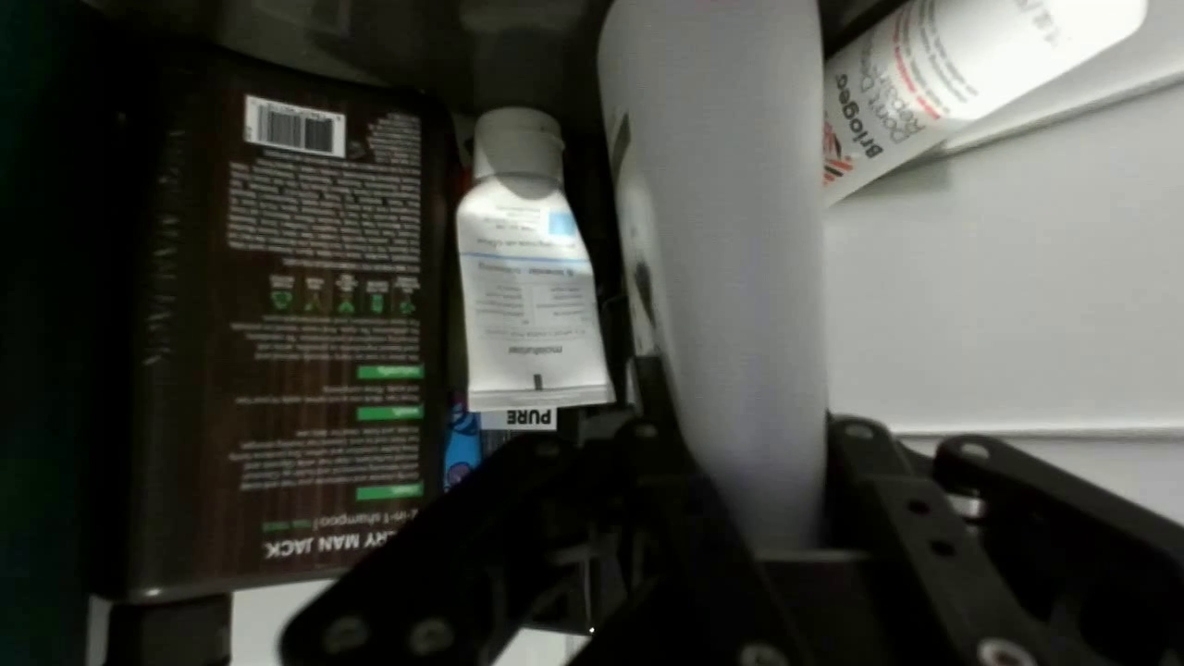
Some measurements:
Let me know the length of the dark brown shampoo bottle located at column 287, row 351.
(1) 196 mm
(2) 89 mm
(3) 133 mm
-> (3) 133 mm
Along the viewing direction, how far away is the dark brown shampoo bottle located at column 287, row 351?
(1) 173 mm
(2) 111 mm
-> (1) 173 mm
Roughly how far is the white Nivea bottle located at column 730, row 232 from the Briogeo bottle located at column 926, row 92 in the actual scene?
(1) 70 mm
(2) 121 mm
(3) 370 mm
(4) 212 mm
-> (1) 70 mm
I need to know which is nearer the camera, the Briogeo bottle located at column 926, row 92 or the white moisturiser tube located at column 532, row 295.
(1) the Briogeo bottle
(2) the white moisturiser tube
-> (1) the Briogeo bottle
